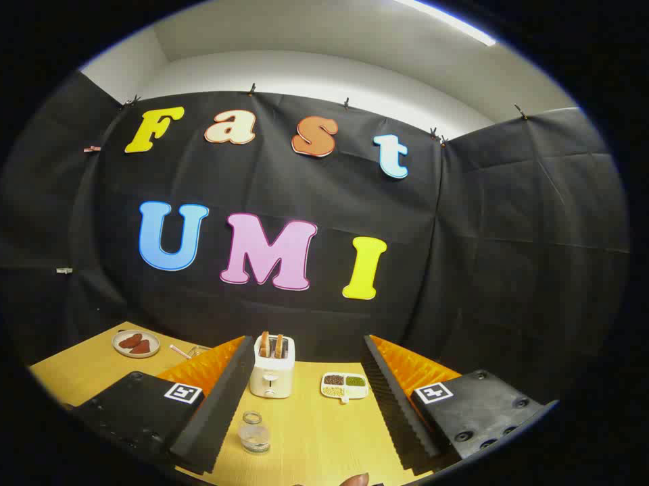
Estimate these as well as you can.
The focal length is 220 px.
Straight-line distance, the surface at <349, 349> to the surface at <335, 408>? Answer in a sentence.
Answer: A string stretched from the surface at <349, 349> to the surface at <335, 408> would measure 0.419 m.
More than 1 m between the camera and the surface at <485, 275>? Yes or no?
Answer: No.
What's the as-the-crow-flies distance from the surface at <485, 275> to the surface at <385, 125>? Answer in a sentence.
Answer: Measured in 3D, the distance from the surface at <485, 275> to the surface at <385, 125> is 0.944 m.
